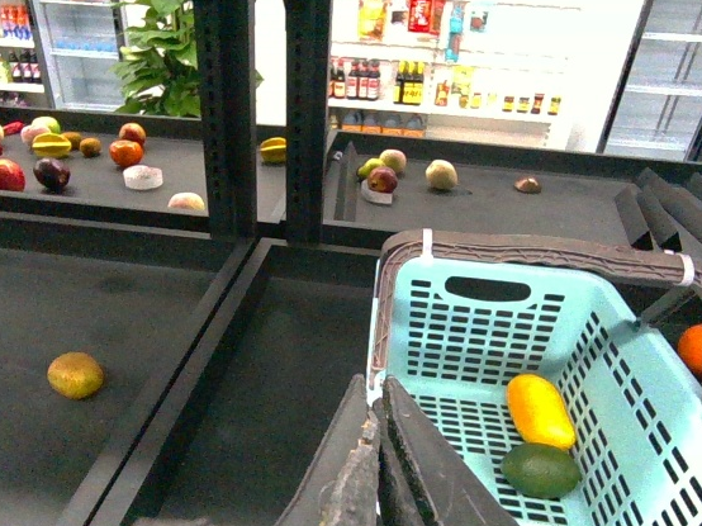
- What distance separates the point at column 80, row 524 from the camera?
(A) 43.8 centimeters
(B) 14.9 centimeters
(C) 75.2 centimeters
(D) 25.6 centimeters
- A
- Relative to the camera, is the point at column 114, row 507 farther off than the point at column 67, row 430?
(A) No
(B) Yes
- A
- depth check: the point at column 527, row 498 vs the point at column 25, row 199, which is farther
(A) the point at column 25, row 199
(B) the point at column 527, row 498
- A
